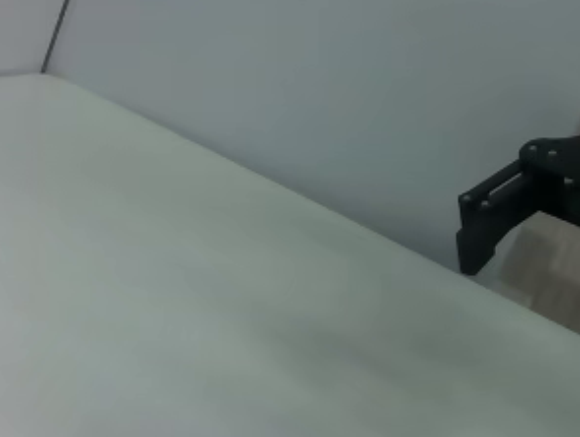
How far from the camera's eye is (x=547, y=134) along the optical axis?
0.880 meters

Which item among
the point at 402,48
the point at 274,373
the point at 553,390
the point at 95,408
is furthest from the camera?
the point at 402,48

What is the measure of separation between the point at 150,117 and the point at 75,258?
33.4cm

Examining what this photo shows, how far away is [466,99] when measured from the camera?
0.889 m

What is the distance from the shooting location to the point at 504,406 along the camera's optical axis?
2.269 ft

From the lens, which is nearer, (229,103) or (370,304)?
(370,304)

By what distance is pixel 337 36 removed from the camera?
905mm

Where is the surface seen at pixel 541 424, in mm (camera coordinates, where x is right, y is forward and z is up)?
(145, 691, -119)

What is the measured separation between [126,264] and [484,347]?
0.818 feet

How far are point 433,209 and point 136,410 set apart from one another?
447 millimetres

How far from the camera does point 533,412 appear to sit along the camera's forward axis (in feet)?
2.303

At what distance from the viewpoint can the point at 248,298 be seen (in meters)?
0.688

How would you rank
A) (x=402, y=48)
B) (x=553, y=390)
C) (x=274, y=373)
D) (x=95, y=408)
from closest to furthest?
1. (x=95, y=408)
2. (x=274, y=373)
3. (x=553, y=390)
4. (x=402, y=48)

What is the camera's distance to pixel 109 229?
70.2cm

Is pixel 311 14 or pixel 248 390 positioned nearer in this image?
pixel 248 390

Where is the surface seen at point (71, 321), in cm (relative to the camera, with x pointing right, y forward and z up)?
(-10.5, 56.9, -4.9)

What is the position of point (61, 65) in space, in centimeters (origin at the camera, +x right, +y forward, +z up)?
(-18.3, 96.9, 12.2)

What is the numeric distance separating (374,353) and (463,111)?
0.878ft

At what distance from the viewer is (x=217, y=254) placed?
733mm

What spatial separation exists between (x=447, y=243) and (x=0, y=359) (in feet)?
1.566

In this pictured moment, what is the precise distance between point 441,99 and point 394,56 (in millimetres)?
47

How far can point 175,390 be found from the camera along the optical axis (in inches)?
21.49
